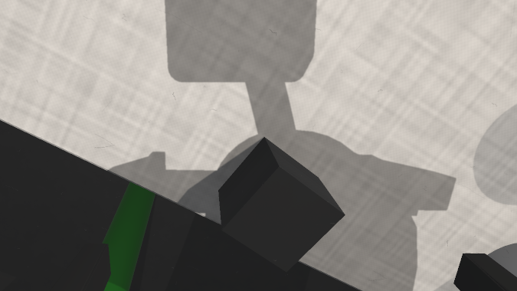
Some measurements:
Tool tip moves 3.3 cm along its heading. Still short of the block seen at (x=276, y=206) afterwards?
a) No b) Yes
b
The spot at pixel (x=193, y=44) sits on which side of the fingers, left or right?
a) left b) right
a
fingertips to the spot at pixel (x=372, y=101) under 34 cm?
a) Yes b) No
a
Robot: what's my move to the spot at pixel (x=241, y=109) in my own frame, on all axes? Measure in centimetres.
0.4 cm left, 1.8 cm up, 12.9 cm forward
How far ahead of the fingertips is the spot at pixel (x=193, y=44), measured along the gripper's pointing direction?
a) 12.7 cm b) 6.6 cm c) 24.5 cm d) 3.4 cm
a
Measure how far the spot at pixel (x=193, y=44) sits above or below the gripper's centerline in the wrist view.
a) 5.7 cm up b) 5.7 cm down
a
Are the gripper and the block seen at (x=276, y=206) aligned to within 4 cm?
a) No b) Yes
b
